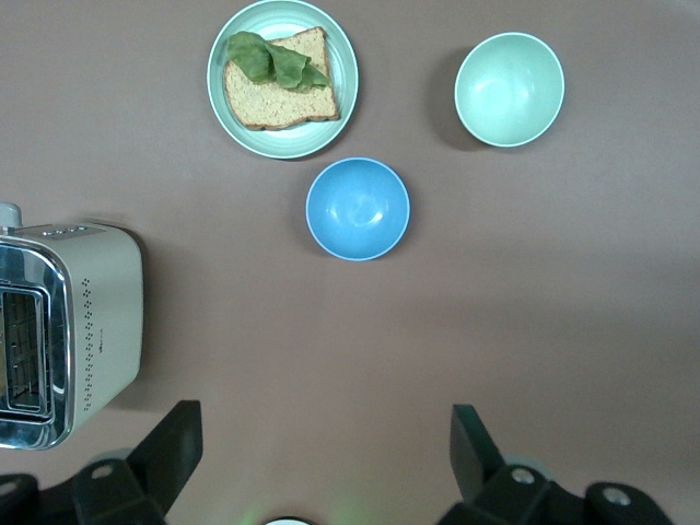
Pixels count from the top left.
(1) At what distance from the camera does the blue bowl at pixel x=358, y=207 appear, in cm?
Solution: 59.6
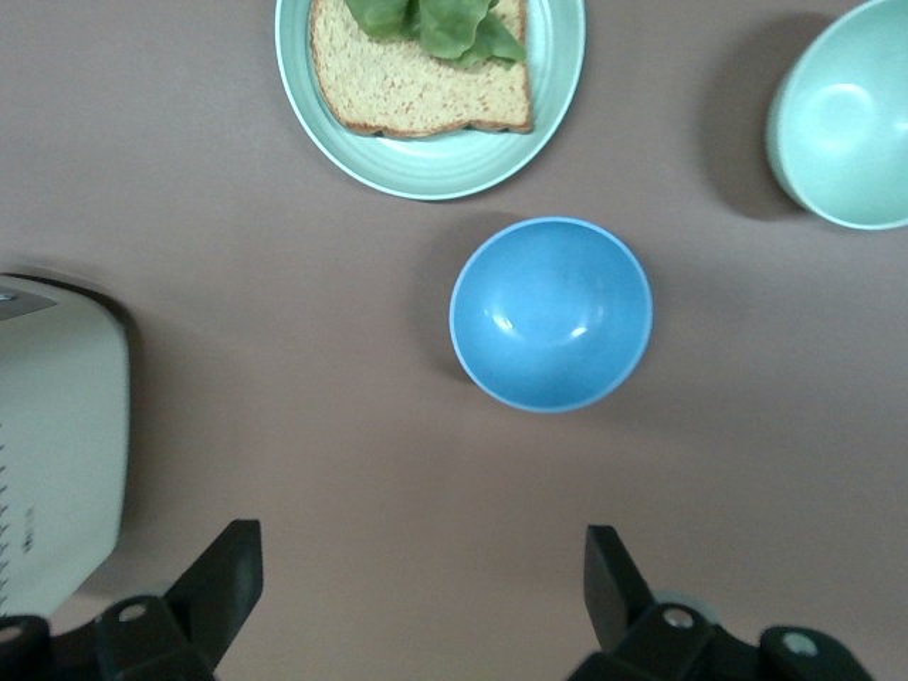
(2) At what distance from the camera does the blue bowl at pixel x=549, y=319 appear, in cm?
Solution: 41.5
